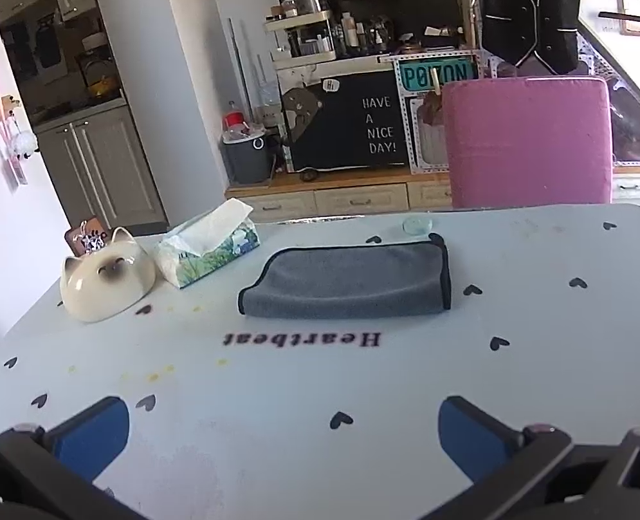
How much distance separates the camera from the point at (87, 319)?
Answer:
29.3in.
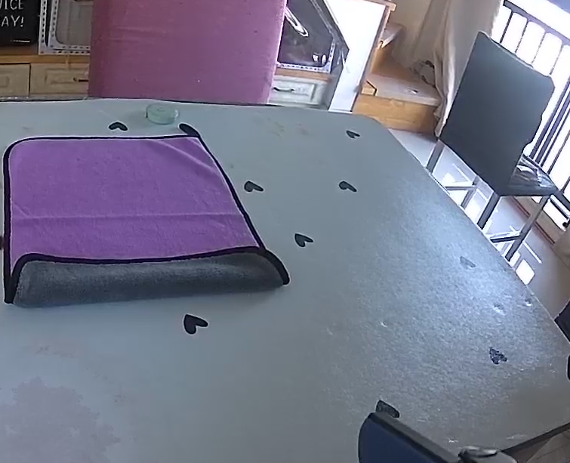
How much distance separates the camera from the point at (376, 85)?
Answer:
116.0in.
